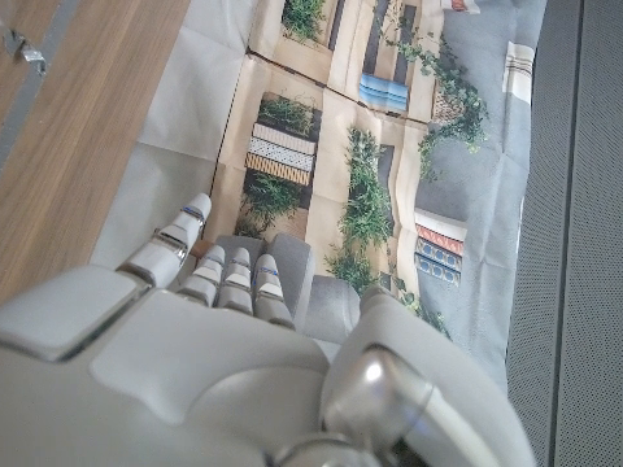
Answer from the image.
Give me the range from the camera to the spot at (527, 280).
Roughly 125.0 centimeters.
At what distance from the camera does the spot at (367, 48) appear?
70.6 centimeters from the camera.
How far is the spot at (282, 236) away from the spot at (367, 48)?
About 48.7 centimeters apart.
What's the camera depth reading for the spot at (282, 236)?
That's 51.1 centimeters.
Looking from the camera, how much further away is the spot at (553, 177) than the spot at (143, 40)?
Roughly 90.5 centimeters.
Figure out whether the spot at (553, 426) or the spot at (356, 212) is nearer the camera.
Pretty sure it's the spot at (356, 212).
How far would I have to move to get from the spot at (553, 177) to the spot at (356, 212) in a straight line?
approx 118.2 centimeters
